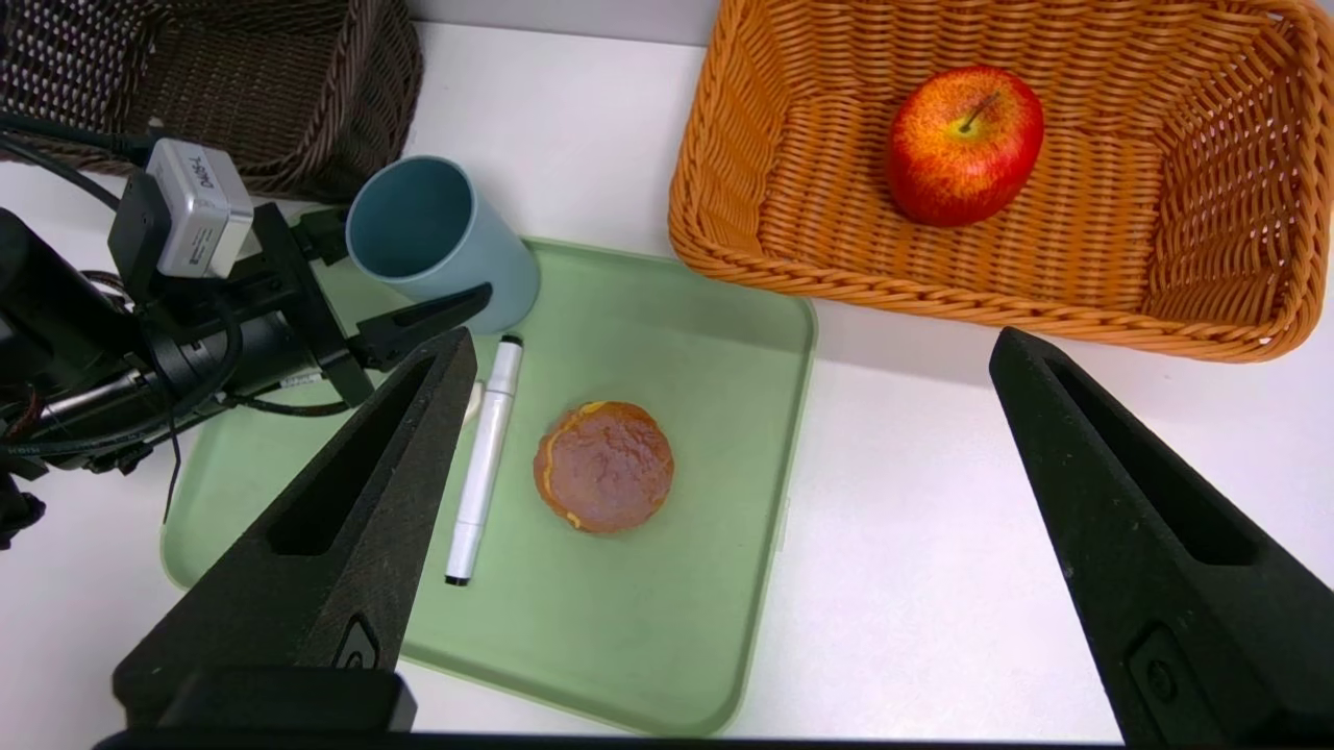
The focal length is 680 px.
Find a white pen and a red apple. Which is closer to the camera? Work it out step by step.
White pen: at (497, 399), depth ≈ 41.9 cm
Red apple: at (965, 133), depth ≈ 34.4 cm
Depths: 34.4 < 41.9
Closer to the camera: red apple
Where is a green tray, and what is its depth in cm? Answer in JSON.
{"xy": [599, 623], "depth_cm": 38.8}
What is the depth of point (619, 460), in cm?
35.4
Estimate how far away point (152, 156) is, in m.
0.274
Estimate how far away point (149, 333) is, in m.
0.294
